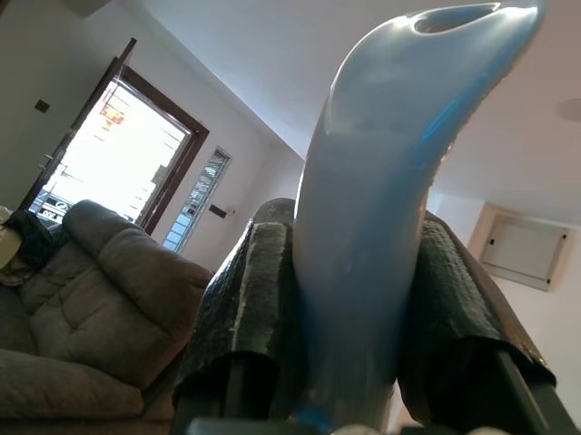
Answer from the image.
How much distance lies between point (32,401) and point (402,27), point to point?
(A) 106.4cm (B) 196.8cm

A

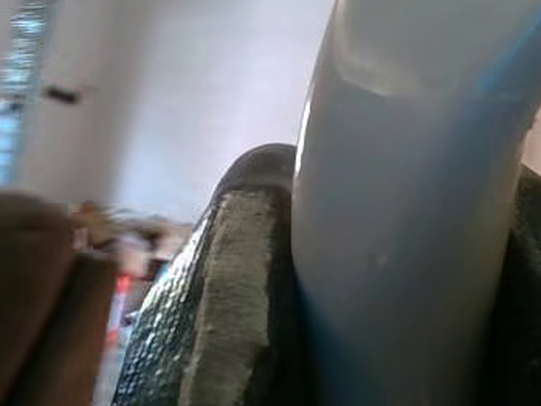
How much distance lies between point (326,327) and point (275,245), point to point?

0.9cm.

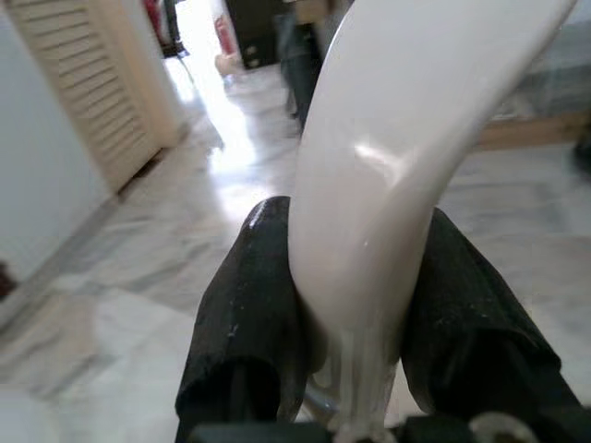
How much distance lies between point (570,421) and point (341,363), point to point?
(A) 10.4cm (B) 7.2cm

B

